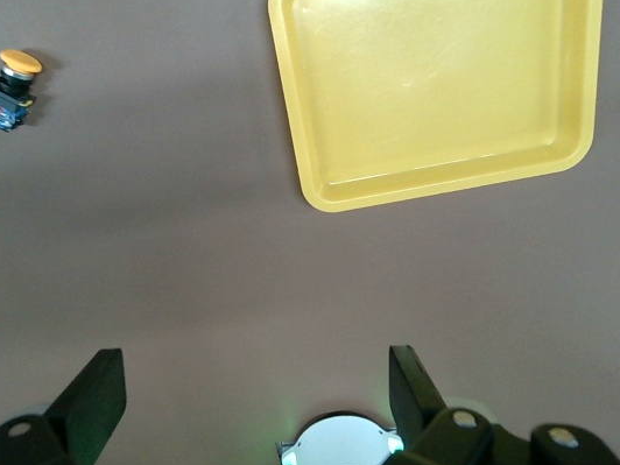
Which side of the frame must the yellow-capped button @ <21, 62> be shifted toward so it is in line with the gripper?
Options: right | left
right
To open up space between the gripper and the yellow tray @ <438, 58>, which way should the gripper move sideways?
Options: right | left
left
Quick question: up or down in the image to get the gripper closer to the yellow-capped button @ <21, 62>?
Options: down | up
up
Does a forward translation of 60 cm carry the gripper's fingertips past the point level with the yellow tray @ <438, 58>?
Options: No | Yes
Yes
